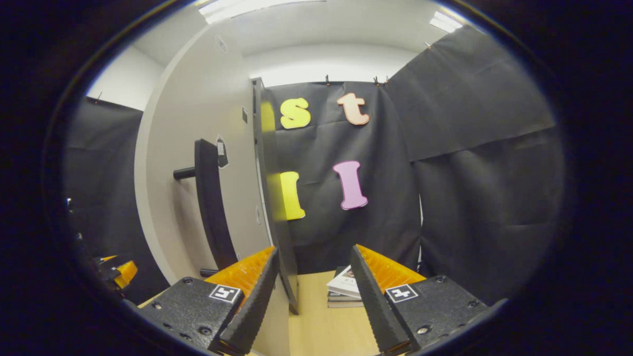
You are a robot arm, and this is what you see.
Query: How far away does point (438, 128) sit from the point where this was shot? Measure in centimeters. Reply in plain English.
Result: The camera sees point (438, 128) at a depth of 68.7 centimeters.
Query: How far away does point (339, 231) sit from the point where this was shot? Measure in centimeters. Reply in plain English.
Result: The camera sees point (339, 231) at a depth of 89.3 centimeters.
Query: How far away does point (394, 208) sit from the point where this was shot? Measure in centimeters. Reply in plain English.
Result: The camera sees point (394, 208) at a depth of 90.5 centimeters.
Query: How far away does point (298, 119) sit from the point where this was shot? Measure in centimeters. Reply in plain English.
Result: The camera sees point (298, 119) at a depth of 97.9 centimeters.
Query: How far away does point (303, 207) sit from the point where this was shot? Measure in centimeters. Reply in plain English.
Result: The camera sees point (303, 207) at a depth of 90.3 centimeters.
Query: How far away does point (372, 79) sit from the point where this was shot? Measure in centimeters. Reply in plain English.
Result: The camera sees point (372, 79) at a depth of 111.3 centimeters.
